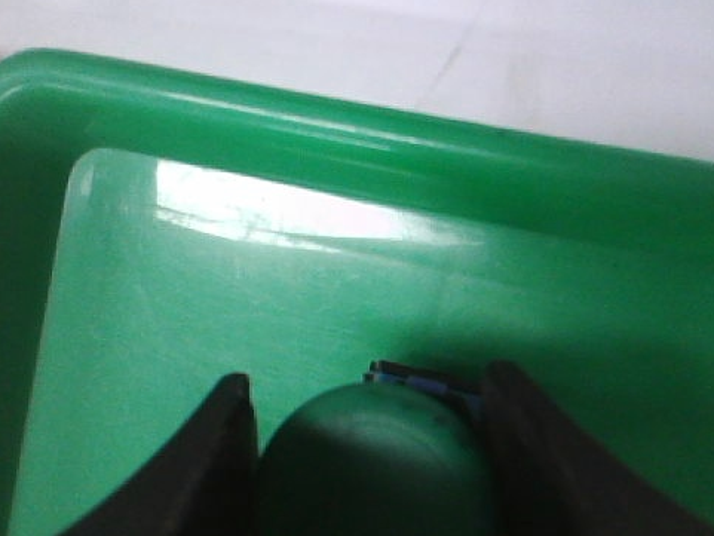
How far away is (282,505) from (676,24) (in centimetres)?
13.7

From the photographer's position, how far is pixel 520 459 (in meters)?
0.095

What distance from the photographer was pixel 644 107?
0.169 m

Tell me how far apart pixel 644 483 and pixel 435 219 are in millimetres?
107

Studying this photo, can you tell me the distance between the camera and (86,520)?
0.077 m

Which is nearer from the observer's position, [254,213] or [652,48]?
[652,48]

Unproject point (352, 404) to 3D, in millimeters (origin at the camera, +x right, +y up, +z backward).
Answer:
(-1, -21, -115)

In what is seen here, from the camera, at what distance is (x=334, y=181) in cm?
18.1

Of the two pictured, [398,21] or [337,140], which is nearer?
[337,140]

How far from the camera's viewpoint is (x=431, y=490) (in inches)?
4.25

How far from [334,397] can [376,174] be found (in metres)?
0.067

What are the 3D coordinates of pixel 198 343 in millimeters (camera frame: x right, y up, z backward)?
(-42, -20, -196)

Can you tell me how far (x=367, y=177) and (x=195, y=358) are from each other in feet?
0.225

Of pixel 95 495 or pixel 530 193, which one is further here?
pixel 95 495

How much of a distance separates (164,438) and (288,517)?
0.321 feet

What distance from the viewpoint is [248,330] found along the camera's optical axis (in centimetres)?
19.3

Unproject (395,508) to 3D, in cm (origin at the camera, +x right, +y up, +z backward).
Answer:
(0.6, -3.5, -10.9)

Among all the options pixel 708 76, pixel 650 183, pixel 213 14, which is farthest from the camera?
pixel 213 14

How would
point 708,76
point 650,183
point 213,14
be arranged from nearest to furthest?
1. point 650,183
2. point 708,76
3. point 213,14

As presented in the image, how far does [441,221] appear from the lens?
0.594ft

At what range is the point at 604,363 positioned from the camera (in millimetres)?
177

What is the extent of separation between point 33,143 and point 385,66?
9.1cm

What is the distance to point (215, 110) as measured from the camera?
16.4 cm
